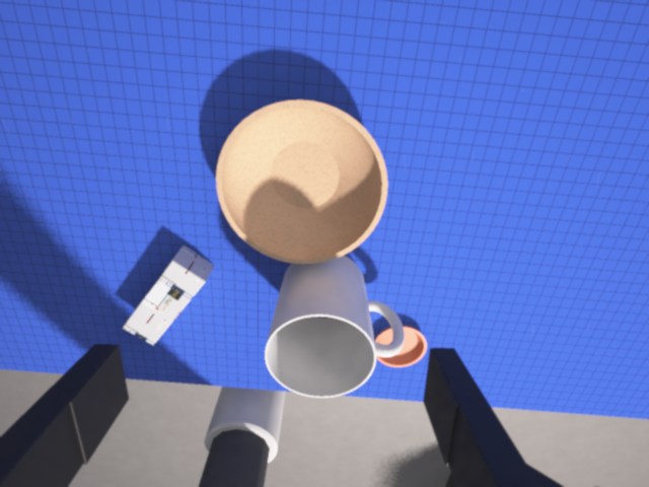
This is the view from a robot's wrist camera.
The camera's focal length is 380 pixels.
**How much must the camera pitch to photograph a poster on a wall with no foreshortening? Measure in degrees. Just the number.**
62

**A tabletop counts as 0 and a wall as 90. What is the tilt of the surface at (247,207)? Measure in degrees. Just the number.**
47

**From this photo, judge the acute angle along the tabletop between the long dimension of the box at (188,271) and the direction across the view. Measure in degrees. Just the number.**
50

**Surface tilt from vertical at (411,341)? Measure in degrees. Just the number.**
89

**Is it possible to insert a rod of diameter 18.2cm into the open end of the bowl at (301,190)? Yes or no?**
No

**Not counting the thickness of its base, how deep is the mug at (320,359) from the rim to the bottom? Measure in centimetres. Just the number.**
9.6

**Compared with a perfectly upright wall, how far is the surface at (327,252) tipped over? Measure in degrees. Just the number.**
17

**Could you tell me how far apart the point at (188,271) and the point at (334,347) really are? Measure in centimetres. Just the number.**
15.0

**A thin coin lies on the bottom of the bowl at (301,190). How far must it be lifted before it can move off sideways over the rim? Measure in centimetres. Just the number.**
3.5

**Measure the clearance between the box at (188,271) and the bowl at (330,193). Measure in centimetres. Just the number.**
6.3

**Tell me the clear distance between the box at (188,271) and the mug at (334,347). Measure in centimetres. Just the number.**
6.7

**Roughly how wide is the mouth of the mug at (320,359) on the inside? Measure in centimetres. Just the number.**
8.2

